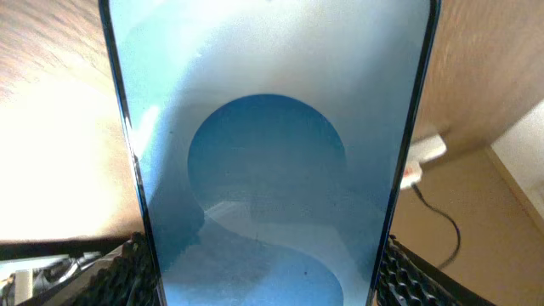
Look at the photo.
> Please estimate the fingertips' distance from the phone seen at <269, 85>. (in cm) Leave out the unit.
5.8
